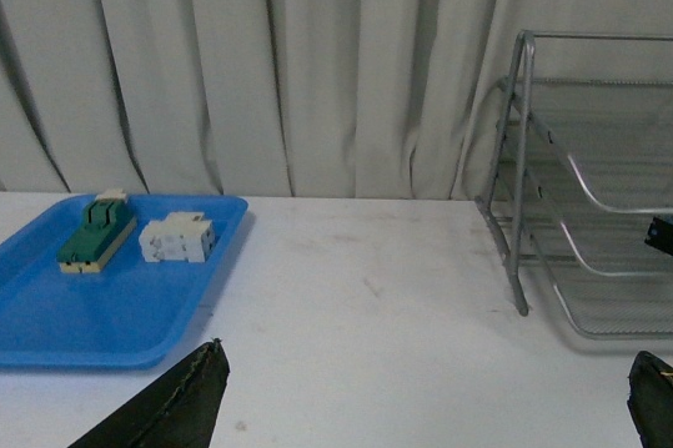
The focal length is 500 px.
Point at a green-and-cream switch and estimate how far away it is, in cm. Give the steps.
Pixel: (96, 232)
Edges: (69, 272), (125, 197)
Span in pixels = sqrt((125 - 69)^2 + (272 - 197)^2) = 94 px
True span: about 11.8 cm
Distance = focal length * true span / span in pixels = 500 * 11.8 / 94 = 62.8 cm
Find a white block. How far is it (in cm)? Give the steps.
Pixel: (176, 238)
Edges: (140, 235), (214, 237)
Span in pixels = sqrt((214 - 140)^2 + (237 - 235)^2) = 74 px
True span: about 8.4 cm
Distance = focal length * true span / span in pixels = 500 * 8.4 / 74 = 56.8 cm
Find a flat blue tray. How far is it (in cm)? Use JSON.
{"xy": [51, 310], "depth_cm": 51.9}
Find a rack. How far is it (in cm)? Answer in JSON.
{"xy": [526, 172], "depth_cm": 54.7}
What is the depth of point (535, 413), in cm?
41.2
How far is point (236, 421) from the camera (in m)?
0.40
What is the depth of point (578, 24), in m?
0.60
